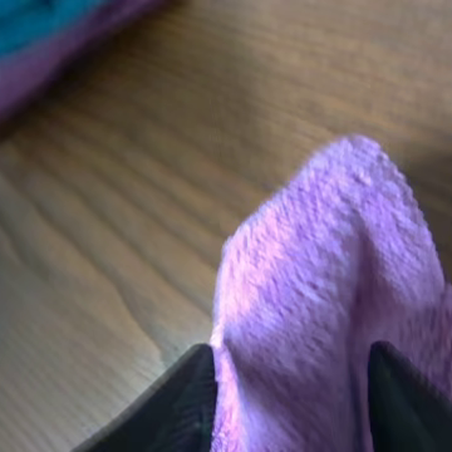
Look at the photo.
the purple cloth at 333,286 L/R = right
